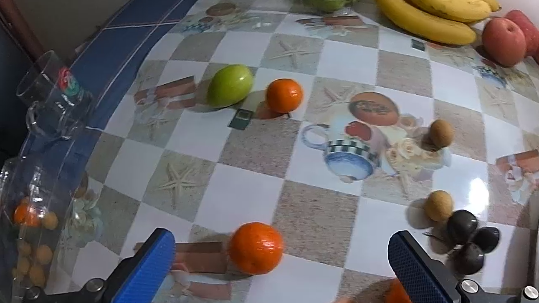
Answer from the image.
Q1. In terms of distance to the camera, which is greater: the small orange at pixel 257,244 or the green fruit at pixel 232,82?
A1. green fruit

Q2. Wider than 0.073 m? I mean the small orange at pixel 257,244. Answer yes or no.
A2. No.

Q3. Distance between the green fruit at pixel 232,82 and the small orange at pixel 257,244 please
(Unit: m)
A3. 0.155

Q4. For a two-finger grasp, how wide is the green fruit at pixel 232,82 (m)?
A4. 0.051

